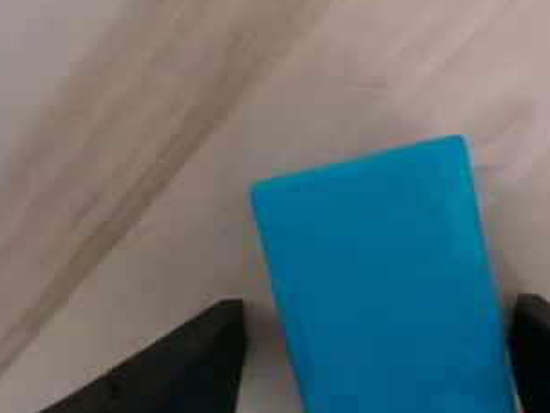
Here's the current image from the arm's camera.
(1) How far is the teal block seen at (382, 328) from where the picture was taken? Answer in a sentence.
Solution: The teal block seen at (382, 328) sits 8 centimeters from the camera.
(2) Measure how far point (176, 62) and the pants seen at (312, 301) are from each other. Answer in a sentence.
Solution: I can't see the pants here.
